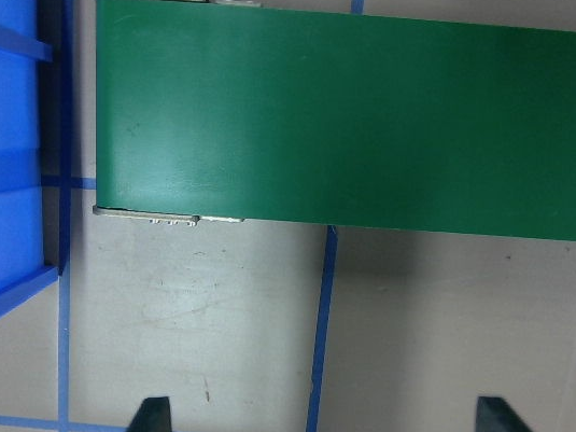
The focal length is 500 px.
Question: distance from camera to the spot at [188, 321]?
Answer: About 46.1 cm.

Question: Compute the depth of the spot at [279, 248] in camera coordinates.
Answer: I'd estimate 44.9 cm.

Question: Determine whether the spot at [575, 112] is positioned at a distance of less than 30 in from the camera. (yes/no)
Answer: yes

